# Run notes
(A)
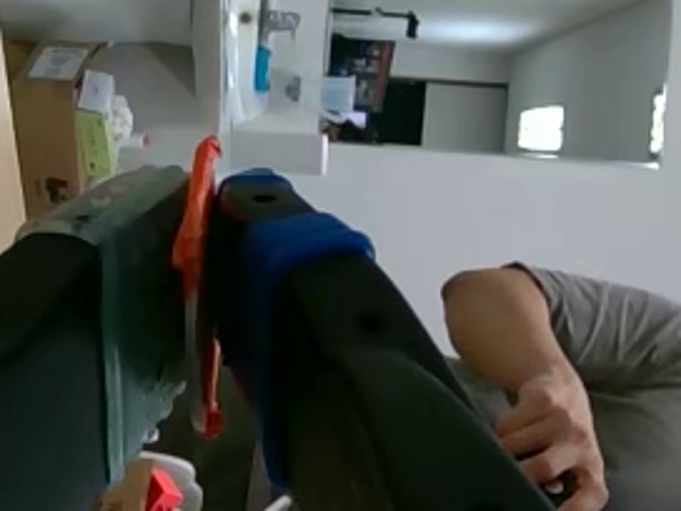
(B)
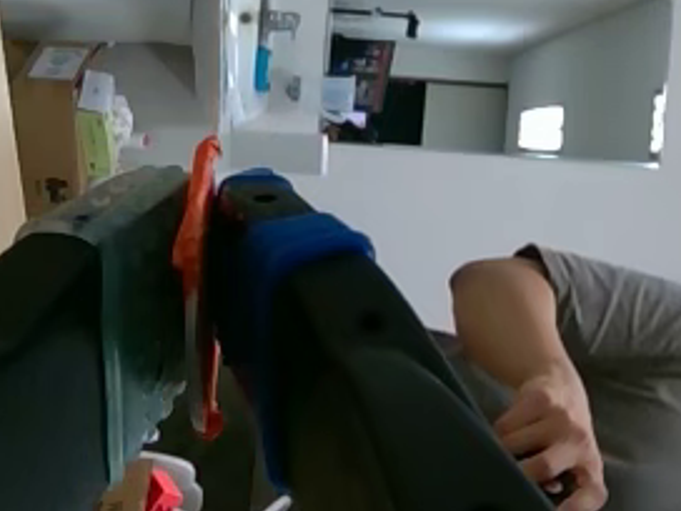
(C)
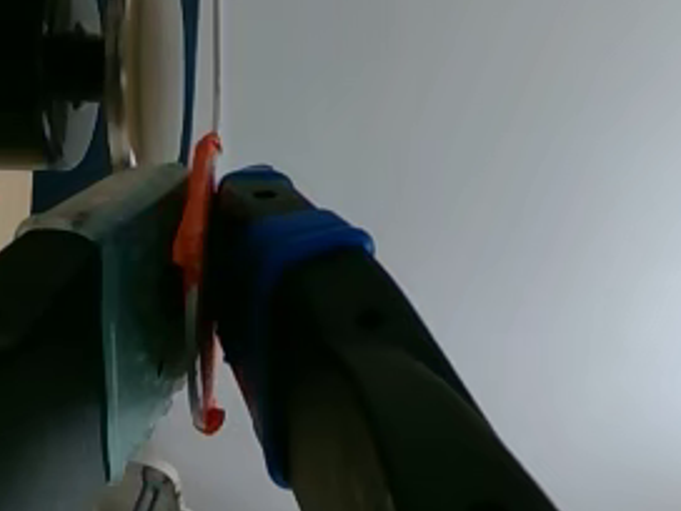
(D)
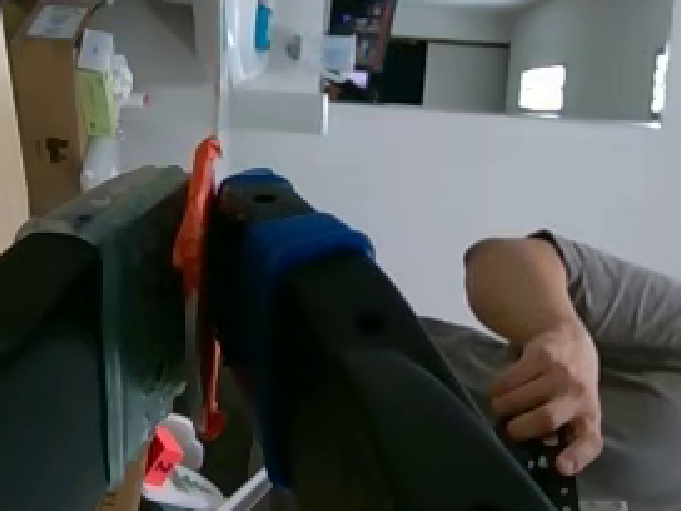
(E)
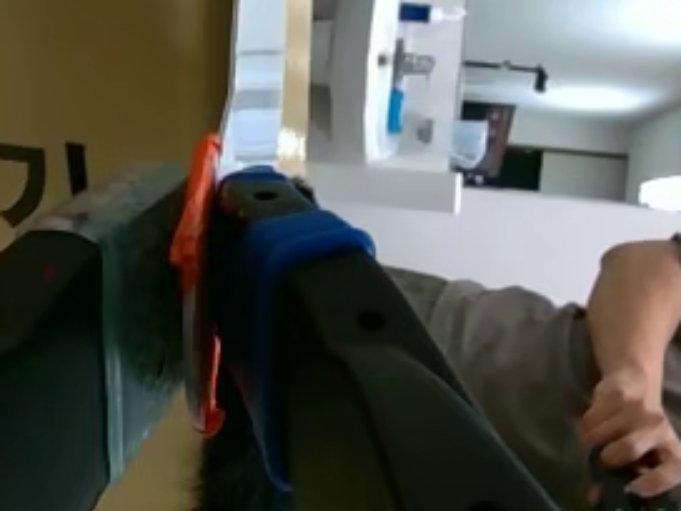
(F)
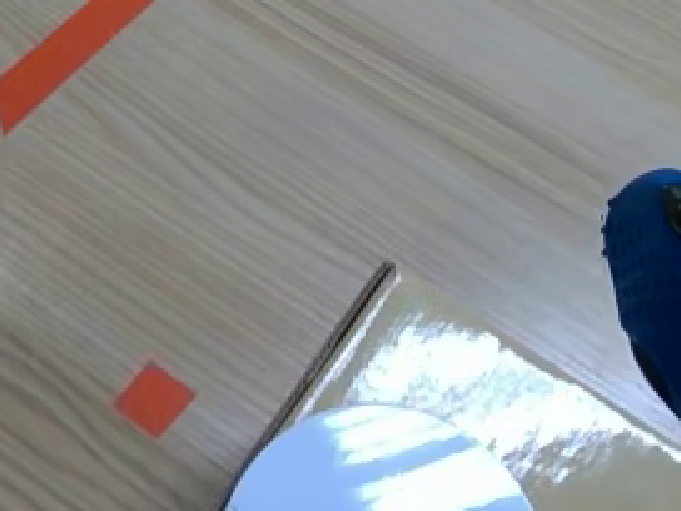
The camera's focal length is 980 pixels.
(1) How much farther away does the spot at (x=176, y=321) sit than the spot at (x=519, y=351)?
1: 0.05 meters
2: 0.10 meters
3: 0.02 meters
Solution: 2: 0.10 meters
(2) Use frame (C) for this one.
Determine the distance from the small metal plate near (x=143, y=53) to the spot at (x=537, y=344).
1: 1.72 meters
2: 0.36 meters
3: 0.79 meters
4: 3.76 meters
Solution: 1: 1.72 meters
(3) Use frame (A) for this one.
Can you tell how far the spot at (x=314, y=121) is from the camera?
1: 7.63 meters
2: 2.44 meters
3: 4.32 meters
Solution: 2: 2.44 meters
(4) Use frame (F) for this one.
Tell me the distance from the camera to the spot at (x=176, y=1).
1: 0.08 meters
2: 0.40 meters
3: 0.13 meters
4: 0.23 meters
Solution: 2: 0.40 meters
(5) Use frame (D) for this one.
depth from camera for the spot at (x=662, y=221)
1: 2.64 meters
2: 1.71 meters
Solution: 1: 2.64 meters
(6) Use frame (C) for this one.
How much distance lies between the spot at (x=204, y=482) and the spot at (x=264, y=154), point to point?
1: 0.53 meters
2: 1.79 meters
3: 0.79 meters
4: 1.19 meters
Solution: 4: 1.19 meters
